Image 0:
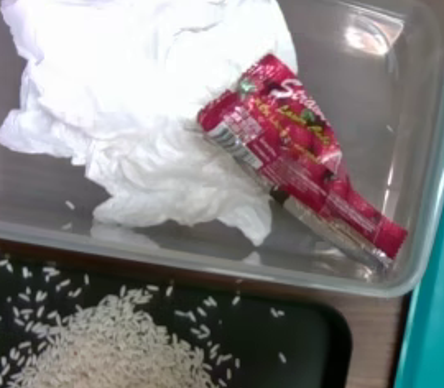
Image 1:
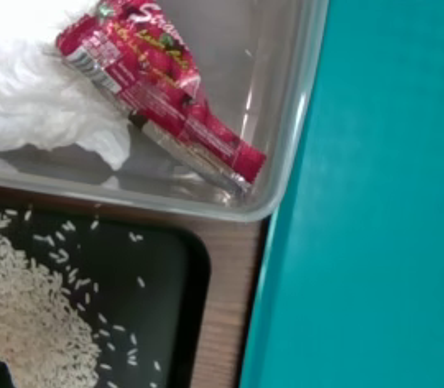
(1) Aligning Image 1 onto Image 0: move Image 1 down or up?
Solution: Down.
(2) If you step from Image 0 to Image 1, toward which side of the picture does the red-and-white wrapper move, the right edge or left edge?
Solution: Left edge.
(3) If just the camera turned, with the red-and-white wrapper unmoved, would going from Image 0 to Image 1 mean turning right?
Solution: Yes.
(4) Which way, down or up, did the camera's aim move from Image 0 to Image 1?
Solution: Down.
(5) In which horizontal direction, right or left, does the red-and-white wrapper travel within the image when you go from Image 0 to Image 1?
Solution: Left.
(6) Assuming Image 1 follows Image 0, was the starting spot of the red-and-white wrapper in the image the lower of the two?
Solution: Yes.
